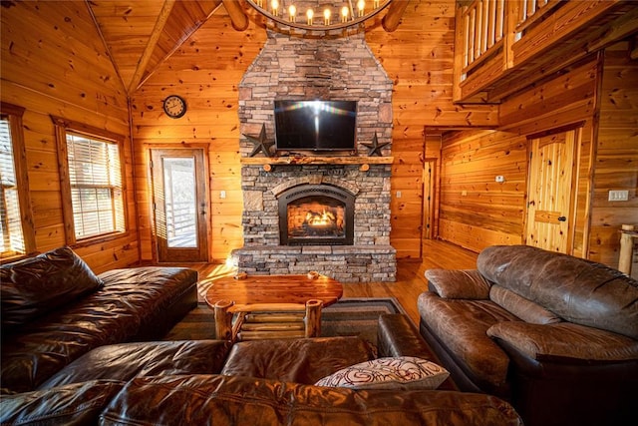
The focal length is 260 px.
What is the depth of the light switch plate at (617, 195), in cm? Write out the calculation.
Endpoints: (608, 195), (629, 195)
Physical size ≈ 23.7 cm
Apparent size = 629 − 608 = 21 px
Distance = focal length × physical size / apparent size = 260 × 23.7 / 21 = 293.4 cm
